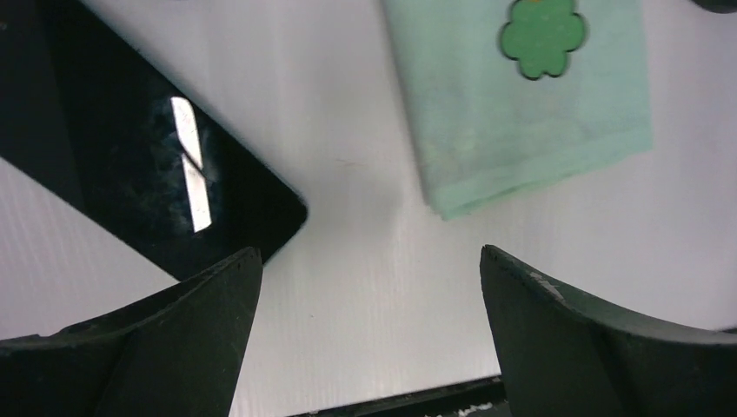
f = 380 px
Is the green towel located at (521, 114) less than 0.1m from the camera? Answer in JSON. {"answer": false}
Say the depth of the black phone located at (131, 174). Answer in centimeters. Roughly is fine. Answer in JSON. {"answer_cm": 17}
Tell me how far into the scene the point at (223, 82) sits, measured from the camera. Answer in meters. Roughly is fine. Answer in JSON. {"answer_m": 0.17}
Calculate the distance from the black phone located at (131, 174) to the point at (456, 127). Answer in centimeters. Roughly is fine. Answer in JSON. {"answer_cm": 15}
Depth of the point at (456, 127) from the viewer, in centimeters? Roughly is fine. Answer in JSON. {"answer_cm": 19}
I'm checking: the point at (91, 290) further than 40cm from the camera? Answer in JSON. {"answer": false}
